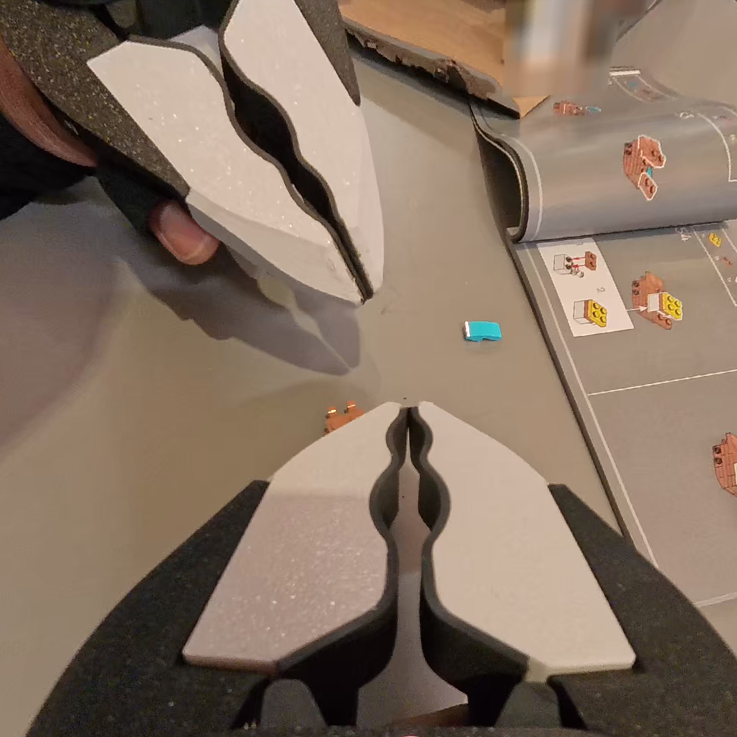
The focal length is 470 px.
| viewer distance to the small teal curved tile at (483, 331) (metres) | 0.22 |
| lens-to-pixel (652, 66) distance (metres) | 0.35 |
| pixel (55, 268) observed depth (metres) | 0.25 |
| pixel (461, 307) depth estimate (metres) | 0.24 |
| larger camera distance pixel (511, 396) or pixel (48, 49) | pixel (511, 396) |
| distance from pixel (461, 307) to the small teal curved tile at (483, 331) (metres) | 0.02 |
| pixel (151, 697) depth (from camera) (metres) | 0.06 |
